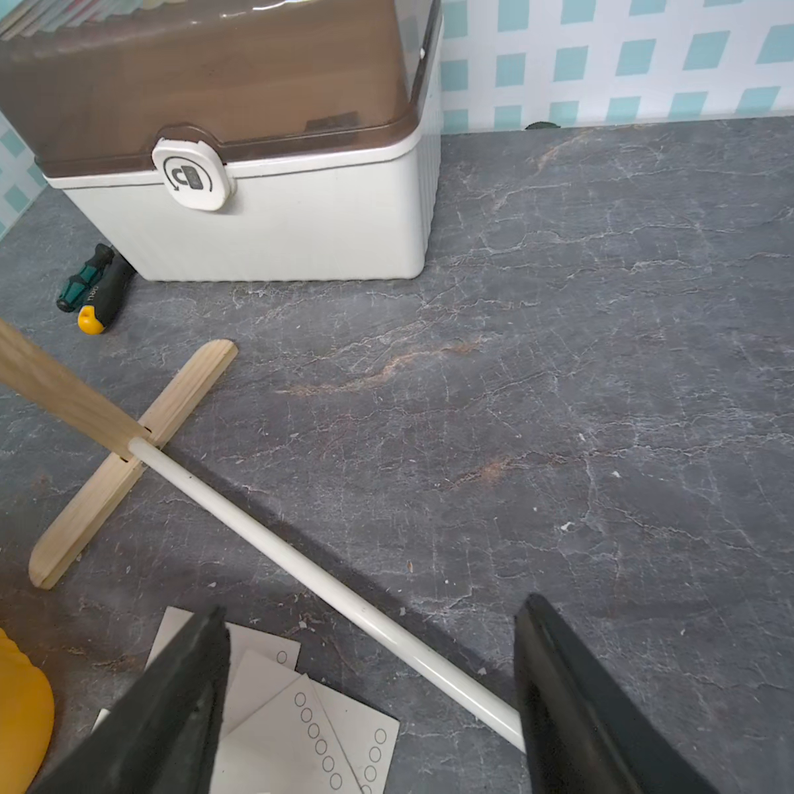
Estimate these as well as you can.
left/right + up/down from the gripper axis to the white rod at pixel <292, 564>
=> Left: 4.9cm, down: 13.3cm
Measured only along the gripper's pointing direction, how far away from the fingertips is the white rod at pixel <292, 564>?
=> 14.2cm
